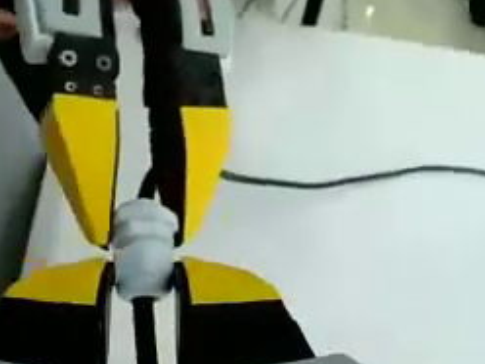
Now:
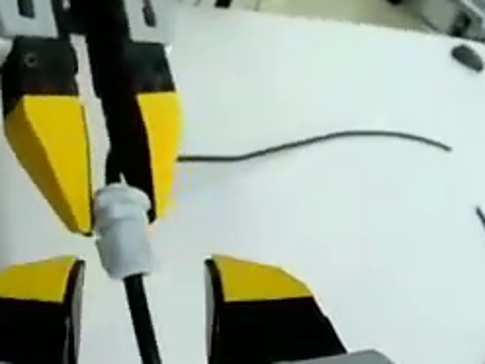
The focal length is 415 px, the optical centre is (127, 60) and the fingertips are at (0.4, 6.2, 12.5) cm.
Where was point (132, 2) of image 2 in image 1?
[188, 9]
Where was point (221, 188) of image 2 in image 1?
[297, 217]
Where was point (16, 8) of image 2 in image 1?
[61, 4]
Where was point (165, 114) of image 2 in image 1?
[210, 129]
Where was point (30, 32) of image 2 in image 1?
[71, 29]
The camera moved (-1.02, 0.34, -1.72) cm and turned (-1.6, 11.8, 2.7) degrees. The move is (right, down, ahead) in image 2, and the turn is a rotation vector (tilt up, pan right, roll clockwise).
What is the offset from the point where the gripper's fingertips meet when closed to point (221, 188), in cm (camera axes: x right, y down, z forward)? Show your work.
Match in image 1: (297, 217)
Lens distortion: too large to triangulate
Estimated depth ≈ 37.1 cm
Right of the camera ≈ 8.9 cm
Down from the camera ≈ 12.1 cm
Offset = (right, down, depth) - fingertips = (8.9, 12.1, 37.1) - (0.4, 6.2, 12.5) = (8.5, 5.9, 24.6) cm
Between the fingers? no
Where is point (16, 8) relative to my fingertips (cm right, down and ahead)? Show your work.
Match in image 1: (61, 4)
Lens distortion: small
With the camera's turn undone = (61, 4) rotated by (1.6, -11.8, -2.7) degrees = (-35, -6)
Disparity in x = -35 - 16 = -51 px
Pixels from centre = -35 - 127 = -162 px
Depth = (focal length * move right - pixels from centre * move ahead) / disparity = (415 * (-1.02) - (-162) * (-1.72)) / (-51) = (-423.3 - 278.64) / (-51) = -701.94 / (-51) = 13.8 cm
Right of the camera = (x - centre x) * depth / focal length = (16 - 127) * 13.8 / 415 = -3.7 cm
Down from the camera = (y - centre y) * depth / focal length = (8 - 60) * 13.8 / 415 = -1.7 cm
Offset = (right, down, depth) - fingertips = (-3.7, -1.7, 13.8) - (0.4, 6.2, 12.5) = (-4.1, -7.9, 1.3) cm
Between the fingers? no
